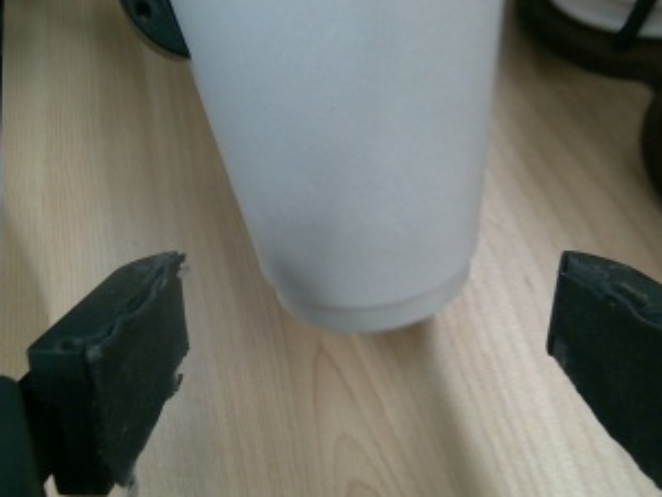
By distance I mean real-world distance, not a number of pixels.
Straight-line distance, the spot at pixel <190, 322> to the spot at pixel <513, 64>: eighteen centimetres.
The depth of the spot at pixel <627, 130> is twenty centimetres.
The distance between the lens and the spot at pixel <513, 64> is twenty-two centimetres.
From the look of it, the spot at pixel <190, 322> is nineteen centimetres from the camera.
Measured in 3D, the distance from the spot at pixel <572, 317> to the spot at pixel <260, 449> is twelve centimetres.
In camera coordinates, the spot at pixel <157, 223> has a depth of twenty-one centimetres.
